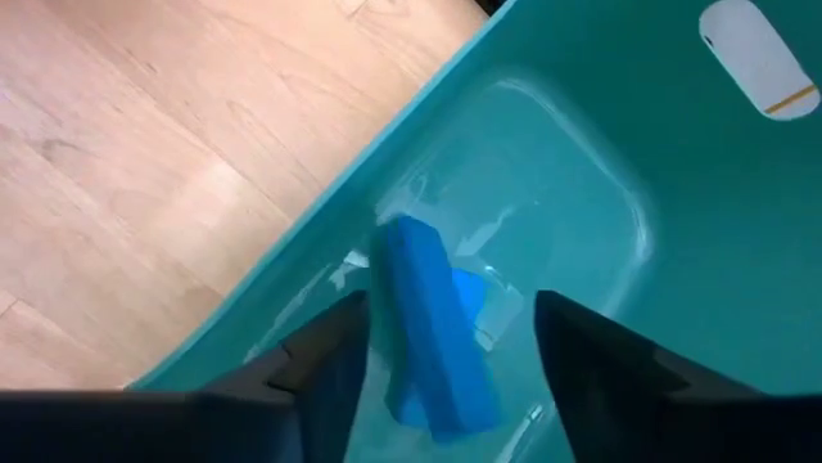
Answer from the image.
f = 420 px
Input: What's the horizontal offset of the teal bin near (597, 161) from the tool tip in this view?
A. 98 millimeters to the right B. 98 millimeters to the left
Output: A. 98 millimeters to the right
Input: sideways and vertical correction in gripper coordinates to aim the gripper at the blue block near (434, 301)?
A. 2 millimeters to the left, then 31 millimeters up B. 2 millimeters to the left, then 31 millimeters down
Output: B. 2 millimeters to the left, then 31 millimeters down
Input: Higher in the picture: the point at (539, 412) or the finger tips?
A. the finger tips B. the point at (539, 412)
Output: A. the finger tips
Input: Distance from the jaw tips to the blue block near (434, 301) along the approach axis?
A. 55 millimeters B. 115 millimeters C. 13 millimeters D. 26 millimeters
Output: A. 55 millimeters
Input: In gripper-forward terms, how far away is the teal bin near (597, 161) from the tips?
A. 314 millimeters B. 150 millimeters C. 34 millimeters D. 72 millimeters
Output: B. 150 millimeters
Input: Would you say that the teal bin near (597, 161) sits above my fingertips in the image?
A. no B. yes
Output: B. yes
